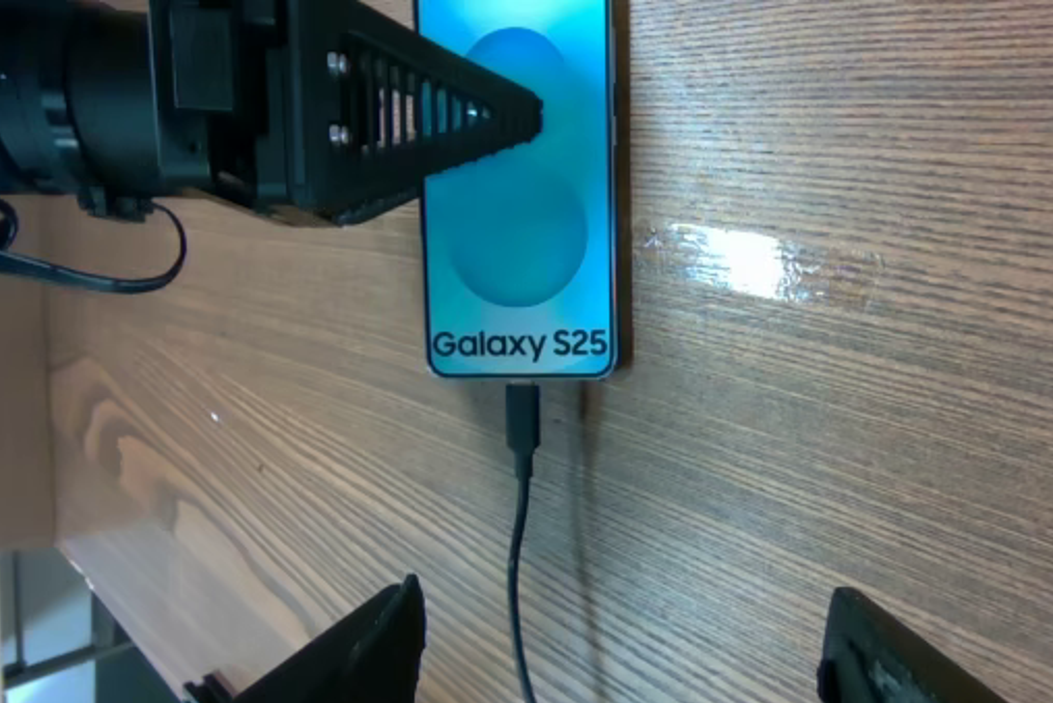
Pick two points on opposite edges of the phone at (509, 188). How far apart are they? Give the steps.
Actual span ≈ 6.8 cm
Endpoints: (426, 189), (614, 187)
Apparent span = √((614 − 426)² + (189 − 187)²) = 188 px
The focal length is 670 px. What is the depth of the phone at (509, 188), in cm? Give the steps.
Depth = focal length × actual span / apparent span = 670 × 6.8 / 188 = 24.2 cm
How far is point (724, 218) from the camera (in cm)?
21.1
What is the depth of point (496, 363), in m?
0.24
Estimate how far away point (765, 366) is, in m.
0.21
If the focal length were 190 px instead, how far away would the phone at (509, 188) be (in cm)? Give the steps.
Depth = focal length × actual span / apparent span = 190 × 6.8 / 188 = 6.9 cm
